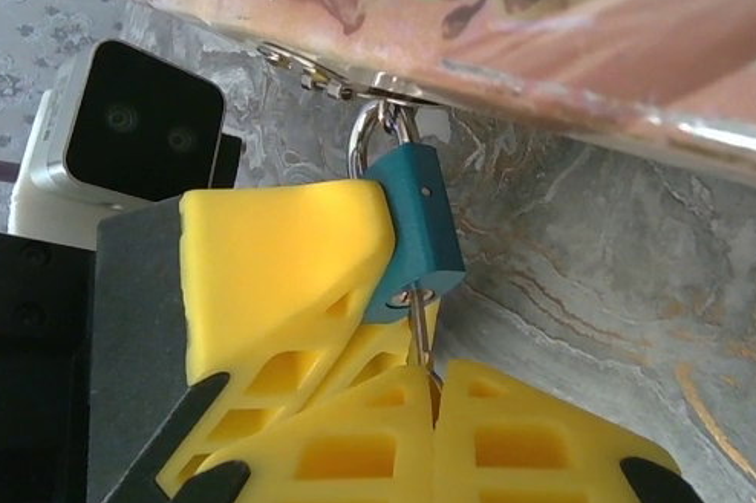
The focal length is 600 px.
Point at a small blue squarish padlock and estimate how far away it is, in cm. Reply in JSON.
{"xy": [426, 265], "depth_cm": 9.5}
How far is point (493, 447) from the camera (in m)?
0.07
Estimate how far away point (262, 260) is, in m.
0.10
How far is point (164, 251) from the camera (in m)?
0.11
